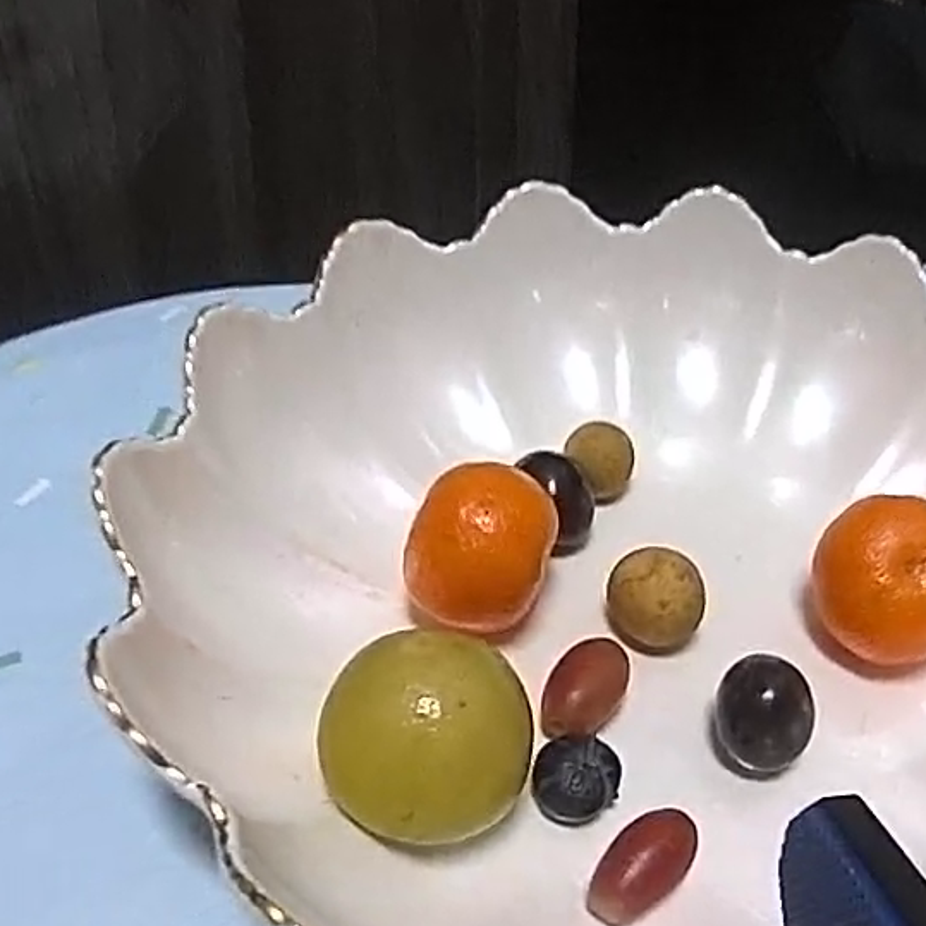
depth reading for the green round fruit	22 centimetres.
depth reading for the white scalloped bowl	33 centimetres.
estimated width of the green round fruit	5 centimetres.
